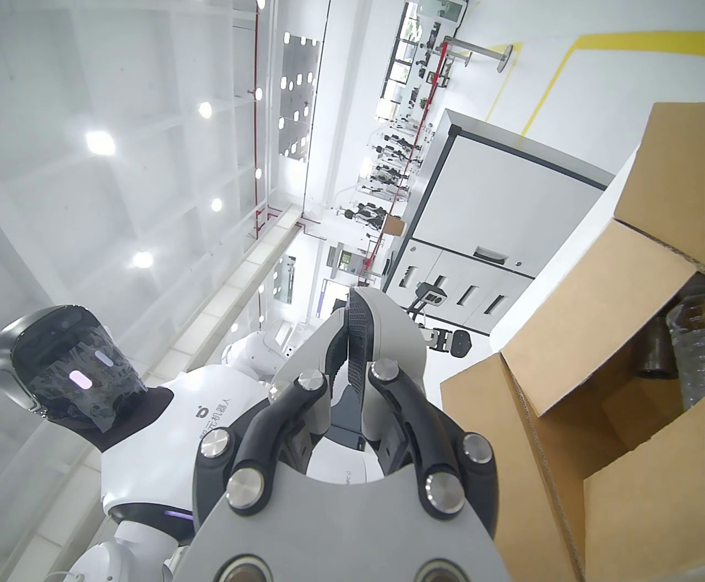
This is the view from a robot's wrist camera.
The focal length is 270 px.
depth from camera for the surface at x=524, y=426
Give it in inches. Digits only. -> 12.7
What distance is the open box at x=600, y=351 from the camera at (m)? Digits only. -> 0.276
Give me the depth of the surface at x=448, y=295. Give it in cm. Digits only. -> 110.3
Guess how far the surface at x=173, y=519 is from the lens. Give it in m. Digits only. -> 0.360
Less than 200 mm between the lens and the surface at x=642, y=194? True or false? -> false
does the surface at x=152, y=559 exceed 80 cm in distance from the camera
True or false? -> false
